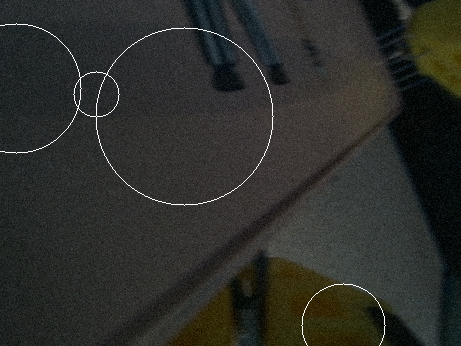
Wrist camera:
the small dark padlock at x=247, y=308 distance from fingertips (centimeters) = 2.6
